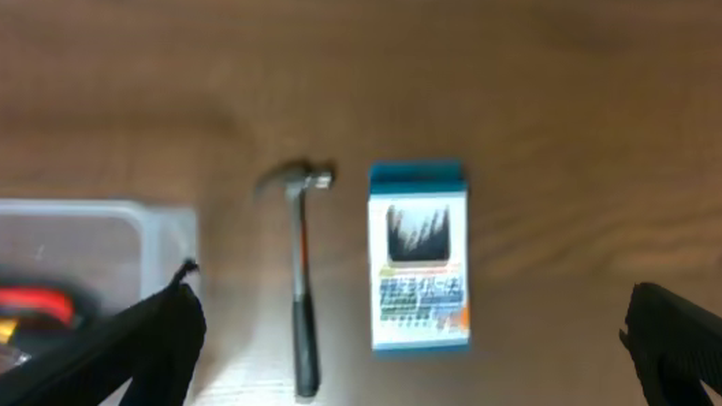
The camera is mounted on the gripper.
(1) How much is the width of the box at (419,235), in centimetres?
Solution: Close to 7.5 cm.
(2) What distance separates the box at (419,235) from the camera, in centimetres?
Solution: It's about 34.6 cm away.
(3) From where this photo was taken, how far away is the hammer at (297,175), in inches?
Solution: 13.8 in, roughly.
